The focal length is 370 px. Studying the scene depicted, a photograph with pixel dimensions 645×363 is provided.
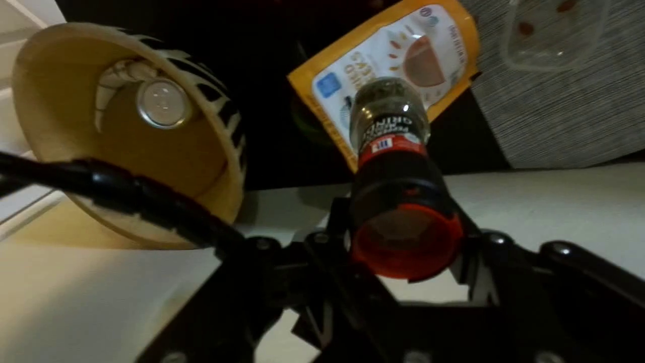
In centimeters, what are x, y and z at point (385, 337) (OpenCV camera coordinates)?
(1.2, 3.1, 7.4)

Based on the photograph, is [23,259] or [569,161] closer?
[569,161]

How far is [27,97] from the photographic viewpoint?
0.453 metres

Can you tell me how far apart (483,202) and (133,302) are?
0.480 meters

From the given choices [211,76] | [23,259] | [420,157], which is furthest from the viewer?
[23,259]

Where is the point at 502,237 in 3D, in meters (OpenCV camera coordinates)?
(0.062, 0.019, 0.128)

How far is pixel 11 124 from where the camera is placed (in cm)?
90.0

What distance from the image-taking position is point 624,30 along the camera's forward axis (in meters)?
0.391

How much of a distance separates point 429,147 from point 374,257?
1.331 feet

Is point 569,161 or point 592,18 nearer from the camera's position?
point 592,18

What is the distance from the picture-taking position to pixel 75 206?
2.459ft

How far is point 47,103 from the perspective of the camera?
47.3 centimetres

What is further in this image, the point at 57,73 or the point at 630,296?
the point at 57,73

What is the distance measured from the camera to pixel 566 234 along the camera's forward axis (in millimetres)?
413

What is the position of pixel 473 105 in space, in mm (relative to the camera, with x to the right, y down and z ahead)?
(188, -98, 466)

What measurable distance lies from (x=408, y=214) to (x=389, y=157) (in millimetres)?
30

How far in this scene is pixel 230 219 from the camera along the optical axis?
48.0cm

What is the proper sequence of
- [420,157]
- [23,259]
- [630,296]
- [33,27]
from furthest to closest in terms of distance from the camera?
1. [33,27]
2. [23,259]
3. [420,157]
4. [630,296]

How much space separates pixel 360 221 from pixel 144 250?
1.774 ft

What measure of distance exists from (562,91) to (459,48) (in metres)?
0.156

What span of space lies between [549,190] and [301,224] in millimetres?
328

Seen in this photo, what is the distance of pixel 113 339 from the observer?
0.455m

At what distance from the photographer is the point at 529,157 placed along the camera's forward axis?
1.590ft
